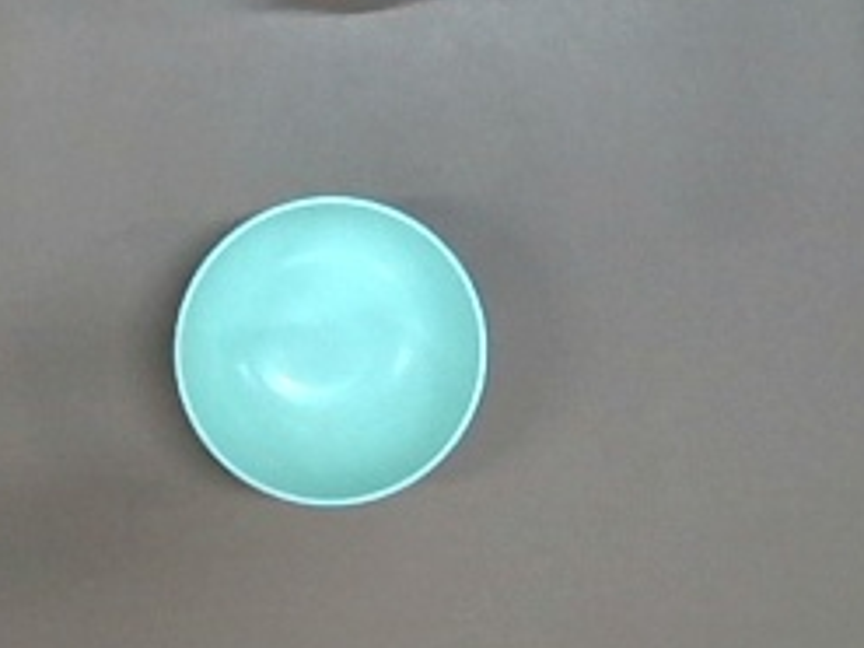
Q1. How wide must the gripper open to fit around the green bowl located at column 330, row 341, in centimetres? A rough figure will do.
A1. 14

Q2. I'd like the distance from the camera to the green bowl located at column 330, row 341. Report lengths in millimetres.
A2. 628

